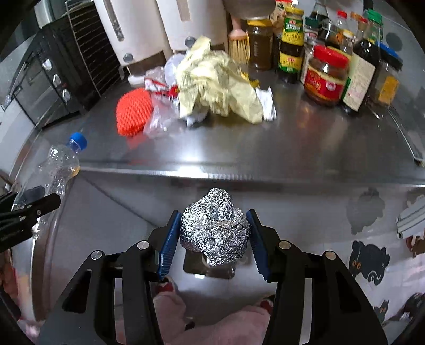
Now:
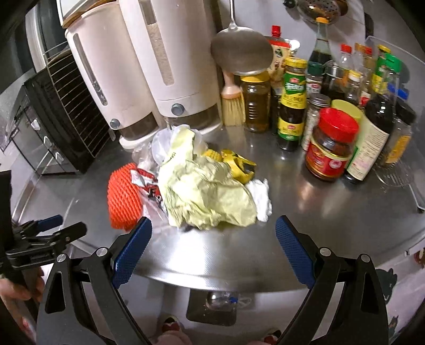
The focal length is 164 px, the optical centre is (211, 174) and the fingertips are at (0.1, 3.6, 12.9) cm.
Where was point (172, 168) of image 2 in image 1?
[190, 63]
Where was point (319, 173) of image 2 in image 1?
[316, 96]
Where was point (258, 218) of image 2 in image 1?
[264, 116]
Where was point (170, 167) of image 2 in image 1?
[188, 63]
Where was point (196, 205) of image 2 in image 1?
[212, 81]
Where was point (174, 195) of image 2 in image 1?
[190, 79]
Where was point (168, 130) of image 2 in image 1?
[181, 55]
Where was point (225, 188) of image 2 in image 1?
[235, 80]
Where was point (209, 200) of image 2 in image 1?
[222, 83]
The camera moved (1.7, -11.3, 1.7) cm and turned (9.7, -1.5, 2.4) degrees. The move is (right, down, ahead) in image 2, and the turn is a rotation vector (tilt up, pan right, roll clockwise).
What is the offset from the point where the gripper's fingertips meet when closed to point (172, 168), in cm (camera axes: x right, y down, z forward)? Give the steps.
Match in image 1: (190, 63)
Lens distortion: too large to triangulate
Depth: about 19.4 cm
Right of the camera = (x - centre x) * depth / focal length = (172 - 211) * 19.4 / 164 = -4.6 cm
Down from the camera = (y - centre y) * depth / focal length = (168 - 174) * 19.4 / 164 = -0.7 cm
Offset = (right, down, depth) - fingertips = (-4.6, -0.7, 19.4) - (0.1, 3.6, 12.9) = (-4.7, -4.3, 6.5) cm
Is that point where the fingertips would close? no
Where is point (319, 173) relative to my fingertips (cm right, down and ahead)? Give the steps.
Match in image 1: (316, 96)
Lens distortion: too large to triangulate
Depth: about 23.5 cm
Right of the camera: about 18.2 cm
Down from the camera: about -0.1 cm
Offset = (right, down, depth) - fingertips = (18.2, -0.1, 23.5) - (0.1, 3.6, 12.9) = (18.1, -3.7, 10.6) cm
Is that point where the fingertips would close? no
